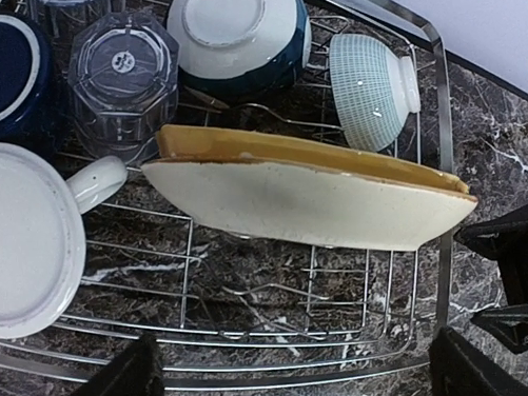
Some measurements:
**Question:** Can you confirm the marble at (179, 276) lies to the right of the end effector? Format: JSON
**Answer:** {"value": false}

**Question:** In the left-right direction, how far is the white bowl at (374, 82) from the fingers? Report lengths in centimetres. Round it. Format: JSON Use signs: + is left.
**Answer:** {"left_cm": -6}

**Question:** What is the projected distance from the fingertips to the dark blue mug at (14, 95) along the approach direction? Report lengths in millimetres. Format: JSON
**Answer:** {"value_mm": 90}

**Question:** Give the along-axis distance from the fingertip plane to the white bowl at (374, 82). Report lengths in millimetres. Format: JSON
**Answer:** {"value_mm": 203}

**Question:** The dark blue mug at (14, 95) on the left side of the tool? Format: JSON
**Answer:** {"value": true}

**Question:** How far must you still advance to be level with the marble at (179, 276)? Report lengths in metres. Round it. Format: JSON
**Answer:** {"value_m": 0.15}

